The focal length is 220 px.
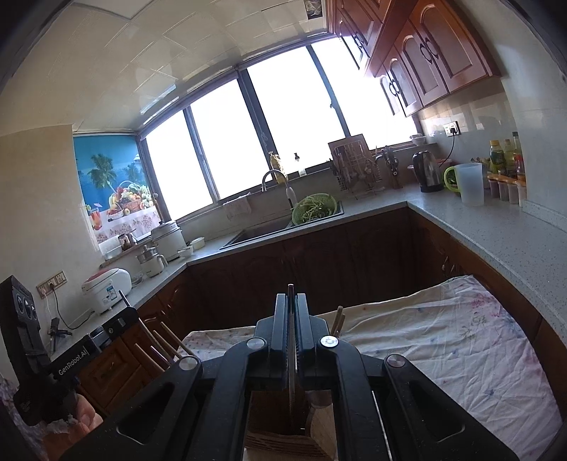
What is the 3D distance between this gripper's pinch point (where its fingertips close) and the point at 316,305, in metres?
1.245

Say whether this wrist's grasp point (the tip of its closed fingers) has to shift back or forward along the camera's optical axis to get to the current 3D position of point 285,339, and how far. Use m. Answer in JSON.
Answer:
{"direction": "back", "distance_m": 0.044}

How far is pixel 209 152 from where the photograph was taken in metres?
1.866

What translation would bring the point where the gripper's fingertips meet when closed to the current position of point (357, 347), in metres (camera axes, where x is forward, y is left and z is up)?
(0.240, -0.131, -0.163)

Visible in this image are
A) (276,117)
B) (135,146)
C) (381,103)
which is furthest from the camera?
(135,146)

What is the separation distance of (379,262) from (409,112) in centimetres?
95.9

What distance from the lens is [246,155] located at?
181.6cm

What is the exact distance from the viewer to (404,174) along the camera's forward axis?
1292 millimetres

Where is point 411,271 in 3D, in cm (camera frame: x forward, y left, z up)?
(110.5, -70.8, -16.3)

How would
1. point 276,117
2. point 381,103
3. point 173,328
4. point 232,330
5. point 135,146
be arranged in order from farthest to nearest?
point 135,146
point 276,117
point 381,103
point 173,328
point 232,330

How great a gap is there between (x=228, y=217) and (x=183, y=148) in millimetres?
920

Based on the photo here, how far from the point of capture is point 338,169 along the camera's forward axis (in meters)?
1.359

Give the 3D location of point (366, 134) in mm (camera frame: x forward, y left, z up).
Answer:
(1543, -643, 890)

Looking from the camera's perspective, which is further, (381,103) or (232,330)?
(381,103)

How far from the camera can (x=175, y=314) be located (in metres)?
1.171

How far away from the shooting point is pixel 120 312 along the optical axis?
0.157m

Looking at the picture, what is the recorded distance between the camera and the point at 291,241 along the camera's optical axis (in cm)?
118.9

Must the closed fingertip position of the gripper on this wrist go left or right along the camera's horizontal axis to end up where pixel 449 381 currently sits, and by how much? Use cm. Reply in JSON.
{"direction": "right", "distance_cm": 24.4}

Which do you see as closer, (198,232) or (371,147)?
(371,147)

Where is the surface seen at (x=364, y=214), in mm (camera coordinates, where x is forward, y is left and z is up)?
(1063, -392, 148)

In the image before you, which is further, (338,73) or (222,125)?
(222,125)

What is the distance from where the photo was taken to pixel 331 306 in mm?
1293

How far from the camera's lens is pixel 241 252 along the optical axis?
1.272 metres

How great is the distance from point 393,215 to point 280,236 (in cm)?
61.2

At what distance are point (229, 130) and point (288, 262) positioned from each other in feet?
4.486

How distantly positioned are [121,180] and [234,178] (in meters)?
1.164

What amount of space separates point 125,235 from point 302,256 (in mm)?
1461
